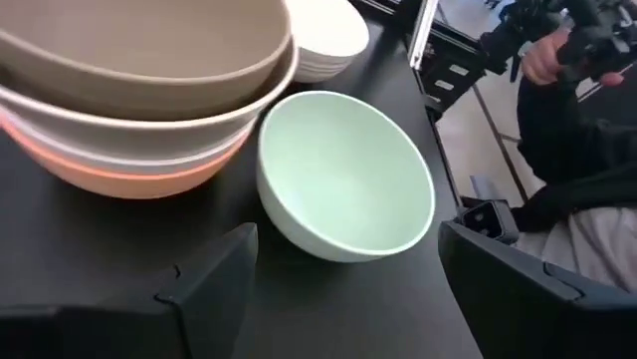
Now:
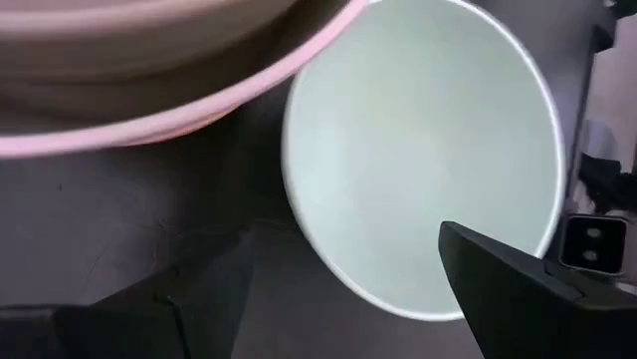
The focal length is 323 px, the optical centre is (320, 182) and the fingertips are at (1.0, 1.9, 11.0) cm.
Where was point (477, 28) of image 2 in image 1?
[359, 111]
